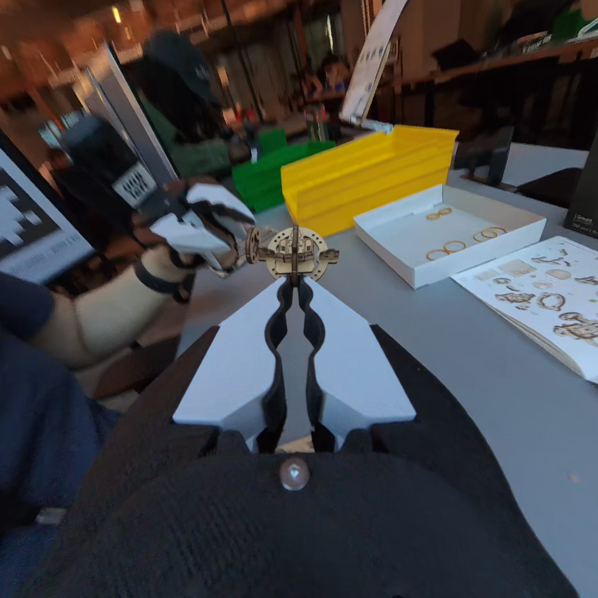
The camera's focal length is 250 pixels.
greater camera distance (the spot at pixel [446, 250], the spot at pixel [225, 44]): The spot at pixel [225, 44].
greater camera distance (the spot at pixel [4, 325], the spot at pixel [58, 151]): The spot at pixel [58, 151].
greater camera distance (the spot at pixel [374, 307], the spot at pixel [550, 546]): The spot at pixel [374, 307].
